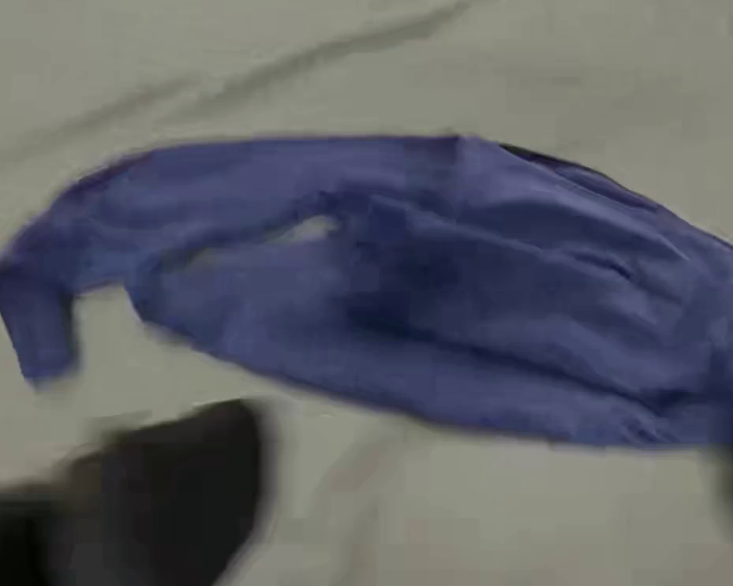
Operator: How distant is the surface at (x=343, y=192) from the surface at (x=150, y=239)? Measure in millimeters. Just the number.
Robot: 130
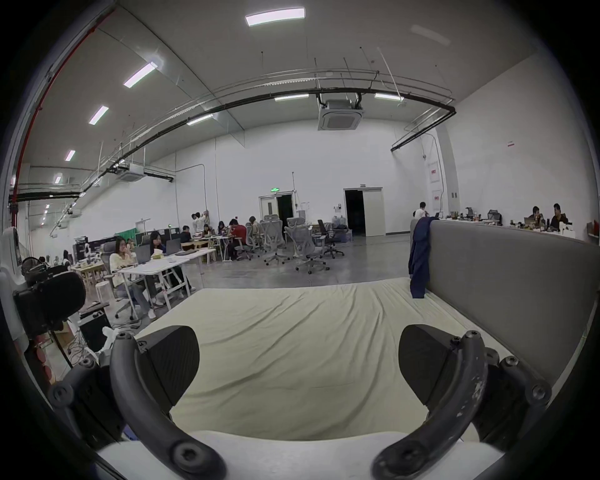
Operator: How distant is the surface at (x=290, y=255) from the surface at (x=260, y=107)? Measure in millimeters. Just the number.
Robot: 5547
